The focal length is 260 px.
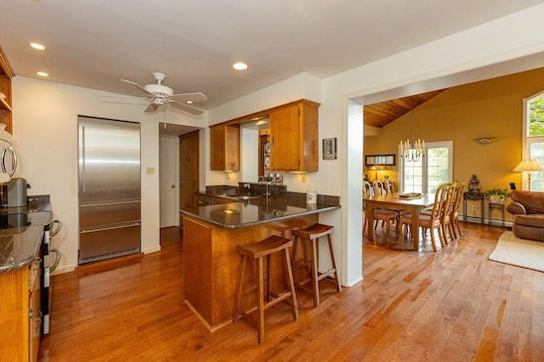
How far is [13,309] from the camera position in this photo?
1.13 meters

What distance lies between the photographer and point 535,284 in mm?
3013

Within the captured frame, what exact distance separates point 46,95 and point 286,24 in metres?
3.10

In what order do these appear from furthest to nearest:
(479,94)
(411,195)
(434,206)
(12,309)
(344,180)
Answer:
1. (479,94)
2. (411,195)
3. (434,206)
4. (344,180)
5. (12,309)

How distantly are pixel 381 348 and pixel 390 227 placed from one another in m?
4.32

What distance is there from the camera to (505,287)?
2.96 metres

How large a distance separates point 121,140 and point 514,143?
7983 millimetres

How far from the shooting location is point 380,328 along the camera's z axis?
2158 millimetres

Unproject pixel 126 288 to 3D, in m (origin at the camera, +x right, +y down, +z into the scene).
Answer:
(-1.63, 1.20, 2.77)

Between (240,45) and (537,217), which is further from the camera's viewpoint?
(537,217)

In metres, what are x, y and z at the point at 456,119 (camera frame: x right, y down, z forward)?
(4.72, -1.57, 6.97)

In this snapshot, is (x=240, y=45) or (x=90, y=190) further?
(x=90, y=190)

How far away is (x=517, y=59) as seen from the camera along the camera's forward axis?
6.43 ft

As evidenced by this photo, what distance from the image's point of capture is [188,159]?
5260 mm

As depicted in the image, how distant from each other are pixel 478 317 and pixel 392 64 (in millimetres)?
2438

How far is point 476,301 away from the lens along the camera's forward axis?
104 inches

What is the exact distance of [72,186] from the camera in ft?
10.7

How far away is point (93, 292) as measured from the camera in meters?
2.66

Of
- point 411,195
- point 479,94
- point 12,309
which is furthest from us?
point 479,94

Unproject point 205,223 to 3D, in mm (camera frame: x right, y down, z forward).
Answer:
(-566, 366, 2163)

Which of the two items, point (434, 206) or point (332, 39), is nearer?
point (332, 39)

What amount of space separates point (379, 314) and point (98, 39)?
3418 mm

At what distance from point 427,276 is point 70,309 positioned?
391 cm
